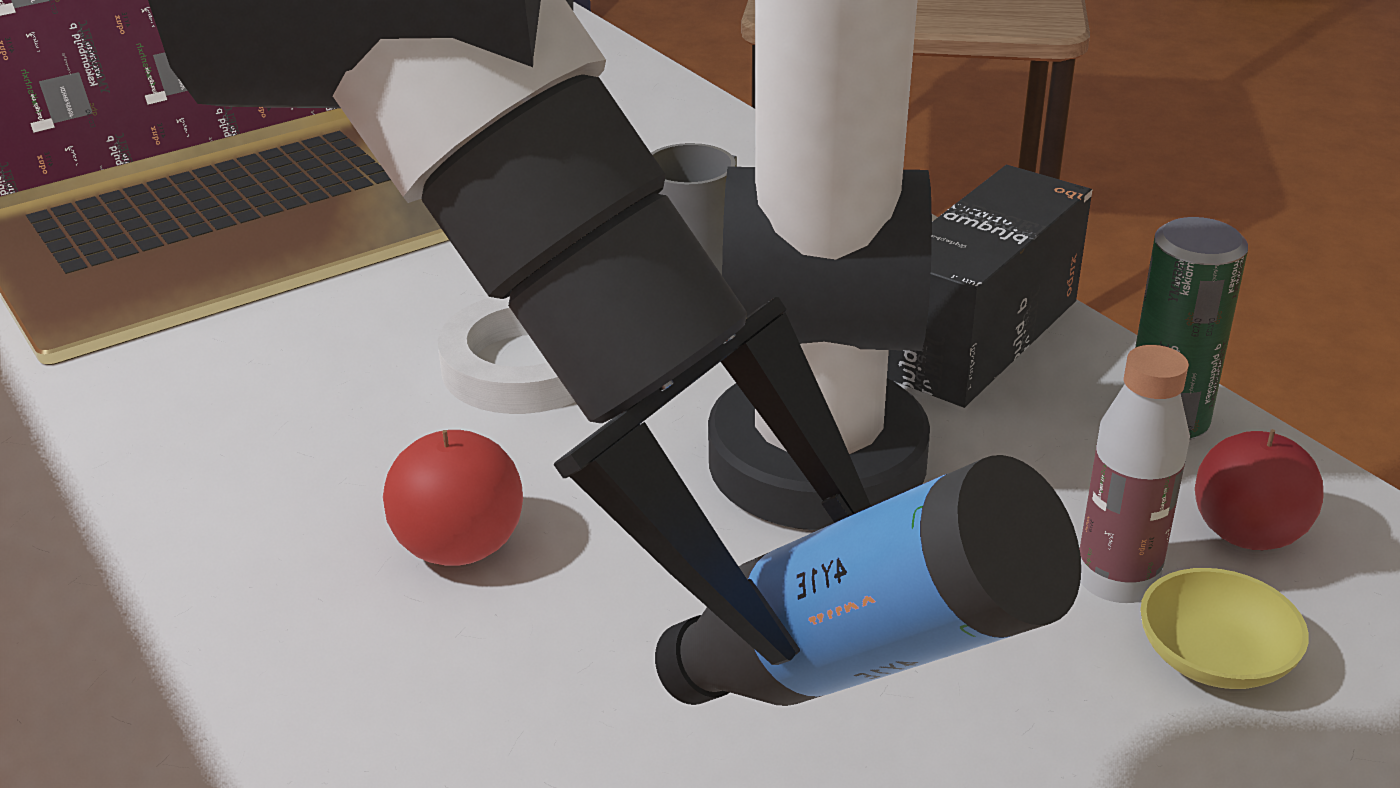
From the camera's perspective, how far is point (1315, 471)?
0.850 metres

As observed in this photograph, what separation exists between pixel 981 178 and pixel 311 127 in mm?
1517

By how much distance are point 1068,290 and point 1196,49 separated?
7.201 feet

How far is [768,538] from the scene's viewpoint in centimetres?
89.0

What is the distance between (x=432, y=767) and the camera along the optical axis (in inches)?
29.57

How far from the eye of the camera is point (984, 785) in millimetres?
737

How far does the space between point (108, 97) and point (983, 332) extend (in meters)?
0.738

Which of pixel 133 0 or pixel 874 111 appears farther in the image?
pixel 133 0

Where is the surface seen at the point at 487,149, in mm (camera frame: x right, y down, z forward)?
(-63, -72, 456)

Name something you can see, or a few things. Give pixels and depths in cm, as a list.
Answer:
- bottle (893,589): 44.8 cm

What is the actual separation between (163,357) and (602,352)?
2.232 ft

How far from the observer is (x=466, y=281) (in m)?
1.137

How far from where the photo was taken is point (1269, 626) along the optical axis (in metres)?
0.811

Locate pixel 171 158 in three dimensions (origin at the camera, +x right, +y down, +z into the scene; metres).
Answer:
(-0.438, -0.195, 1.278)

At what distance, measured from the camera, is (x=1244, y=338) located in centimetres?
218.6

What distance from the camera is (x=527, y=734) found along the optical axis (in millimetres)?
768

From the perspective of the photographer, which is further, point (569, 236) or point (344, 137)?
point (344, 137)

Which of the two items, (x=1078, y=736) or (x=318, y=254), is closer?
(x=1078, y=736)
